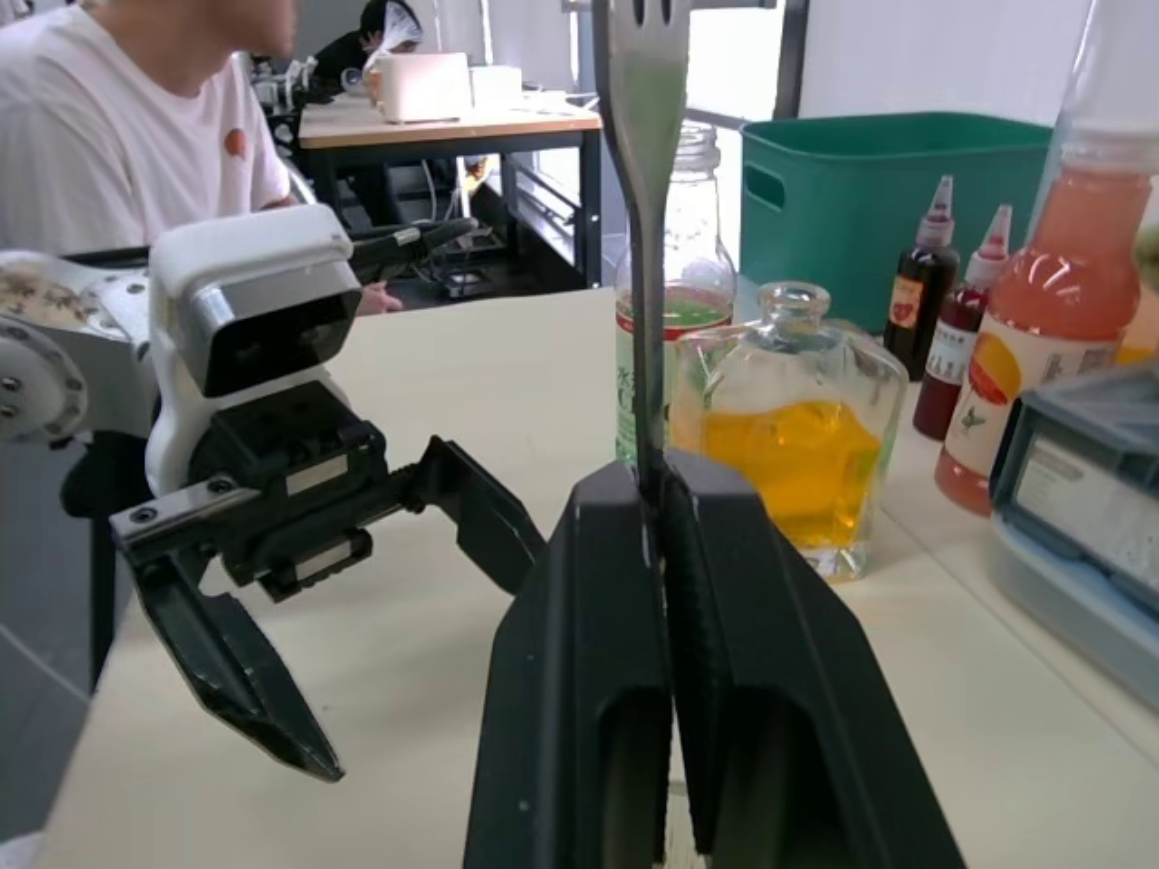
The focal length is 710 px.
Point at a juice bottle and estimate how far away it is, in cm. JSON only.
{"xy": [1063, 299], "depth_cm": 33.3}
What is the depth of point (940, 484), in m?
0.406
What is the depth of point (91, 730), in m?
0.266
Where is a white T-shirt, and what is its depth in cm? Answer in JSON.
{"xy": [114, 162], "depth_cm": 80.9}
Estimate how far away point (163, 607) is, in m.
0.173
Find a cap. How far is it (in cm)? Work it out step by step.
Location: (935, 234)
Edges: (932, 247), (947, 176)
Size in pixels = sqrt((947 - 932)**2 + (247 - 176)**2) = 73 px
True size ~ 4.5 cm
Depth = focal length * true size / size in pixels = 710 * 4.5 / 73 = 43.8 cm
